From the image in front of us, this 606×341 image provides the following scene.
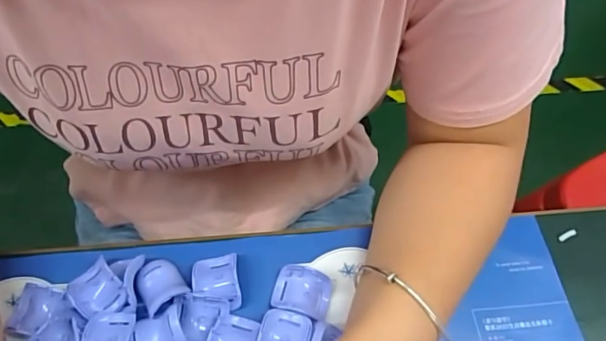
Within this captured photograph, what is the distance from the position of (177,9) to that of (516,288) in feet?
0.94

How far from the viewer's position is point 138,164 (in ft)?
0.94

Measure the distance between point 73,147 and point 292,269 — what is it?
162 millimetres

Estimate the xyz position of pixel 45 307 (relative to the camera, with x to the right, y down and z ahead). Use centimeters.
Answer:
(-17.1, 9.0, 29.3)

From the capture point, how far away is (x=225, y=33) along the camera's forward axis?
0.746 feet

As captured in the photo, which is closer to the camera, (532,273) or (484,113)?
(484,113)

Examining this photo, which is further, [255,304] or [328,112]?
[255,304]

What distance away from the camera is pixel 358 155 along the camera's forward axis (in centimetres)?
47.2

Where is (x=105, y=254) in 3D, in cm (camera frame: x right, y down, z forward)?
(-13.5, 5.7, 30.3)

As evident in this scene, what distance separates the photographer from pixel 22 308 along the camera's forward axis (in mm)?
293

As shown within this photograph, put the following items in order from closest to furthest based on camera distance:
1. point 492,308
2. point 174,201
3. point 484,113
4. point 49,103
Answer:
point 49,103 → point 484,113 → point 492,308 → point 174,201

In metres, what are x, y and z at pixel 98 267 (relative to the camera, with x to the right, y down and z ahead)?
(-0.142, 0.067, 0.307)

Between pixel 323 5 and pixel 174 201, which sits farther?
pixel 174 201

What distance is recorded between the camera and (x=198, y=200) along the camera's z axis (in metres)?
0.40

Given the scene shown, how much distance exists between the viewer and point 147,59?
0.24m

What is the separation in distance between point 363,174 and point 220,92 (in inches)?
10.16

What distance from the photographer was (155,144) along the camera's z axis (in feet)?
0.89

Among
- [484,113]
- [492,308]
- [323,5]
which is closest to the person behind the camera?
[323,5]

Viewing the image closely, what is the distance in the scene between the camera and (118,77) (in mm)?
241

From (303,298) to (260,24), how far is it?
0.589ft

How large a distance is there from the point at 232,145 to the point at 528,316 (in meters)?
0.23

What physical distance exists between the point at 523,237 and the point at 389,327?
168 mm

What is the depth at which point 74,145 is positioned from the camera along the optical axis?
27.0 cm
